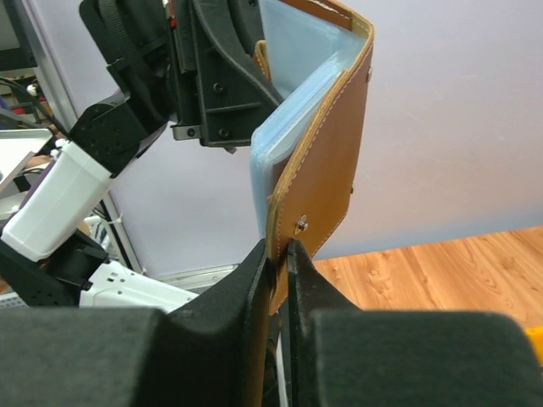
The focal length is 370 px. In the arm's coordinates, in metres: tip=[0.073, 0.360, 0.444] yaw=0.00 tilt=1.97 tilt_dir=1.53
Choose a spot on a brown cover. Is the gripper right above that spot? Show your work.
Brown cover: pixel (312, 192)
Where the gripper would land: below the picture
Error right in the picture ≈ 0.014 m
Error up in the picture ≈ -0.007 m (as if seen from straight overhead; perspective puts the point's pixel above the landing spot)
Picture right, in the arm's axes = (cos(yaw), sin(yaw)) = (cos(0.00), sin(0.00)) = (1.000, 0.000)
Picture up, in the arm's axes = (-sin(yaw), cos(yaw)) = (0.000, 1.000)
Move = error right · picture right + error up · picture up = 0.014 · (1.000, 0.000) + (-0.007) · (0.000, 1.000) = (0.014, -0.007) m
New position = tip + move = (0.073, 0.360) + (0.014, -0.007) = (0.087, 0.353) m
Length of the move = √(0.014² + (-0.007)²) = 0.016 m
Lined up (within 0.02 m)? 0.016 < 0.02, so yes
